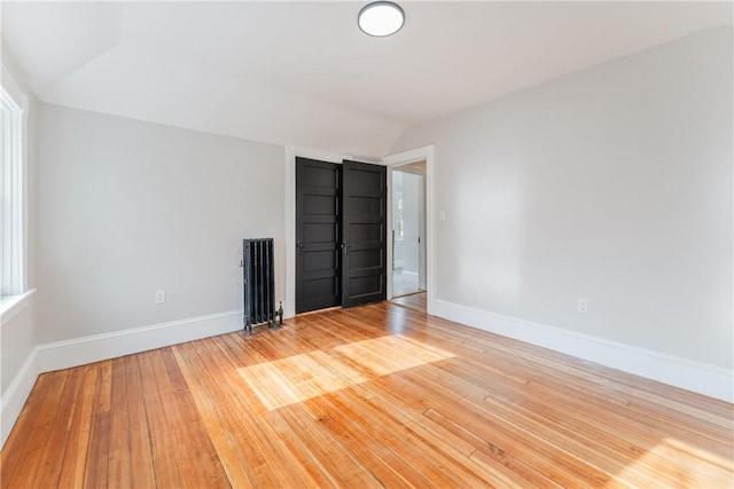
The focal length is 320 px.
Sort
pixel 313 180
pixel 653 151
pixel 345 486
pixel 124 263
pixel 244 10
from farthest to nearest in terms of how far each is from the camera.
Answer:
pixel 313 180 > pixel 124 263 > pixel 653 151 > pixel 244 10 > pixel 345 486

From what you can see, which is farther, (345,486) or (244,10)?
(244,10)

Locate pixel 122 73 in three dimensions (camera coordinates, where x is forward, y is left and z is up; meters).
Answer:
(2.46, 1.91, 1.33)

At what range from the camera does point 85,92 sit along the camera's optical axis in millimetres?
2479

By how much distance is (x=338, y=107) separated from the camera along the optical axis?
3498 millimetres

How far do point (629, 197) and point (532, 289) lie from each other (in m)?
1.09

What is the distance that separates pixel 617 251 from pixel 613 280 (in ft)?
0.77

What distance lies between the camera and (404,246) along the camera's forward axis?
23.2ft

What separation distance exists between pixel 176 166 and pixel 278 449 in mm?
2680

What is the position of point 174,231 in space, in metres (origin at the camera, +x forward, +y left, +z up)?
(3.06, 1.86, 0.12)

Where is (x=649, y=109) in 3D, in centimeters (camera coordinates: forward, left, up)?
(235, -210, 101)

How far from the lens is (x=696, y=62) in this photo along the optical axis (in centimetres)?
216

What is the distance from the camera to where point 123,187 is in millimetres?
2777

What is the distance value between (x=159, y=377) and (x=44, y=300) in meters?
1.11

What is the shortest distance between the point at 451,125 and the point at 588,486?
11.1 ft

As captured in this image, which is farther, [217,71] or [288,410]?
[217,71]

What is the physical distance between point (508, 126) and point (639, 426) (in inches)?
104

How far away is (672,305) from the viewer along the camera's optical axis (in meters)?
2.28

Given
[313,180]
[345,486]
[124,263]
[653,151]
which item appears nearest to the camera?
[345,486]

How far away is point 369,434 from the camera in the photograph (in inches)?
68.2

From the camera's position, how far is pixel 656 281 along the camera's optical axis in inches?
92.4

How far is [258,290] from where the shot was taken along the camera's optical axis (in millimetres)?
3422

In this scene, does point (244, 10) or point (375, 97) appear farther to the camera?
point (375, 97)
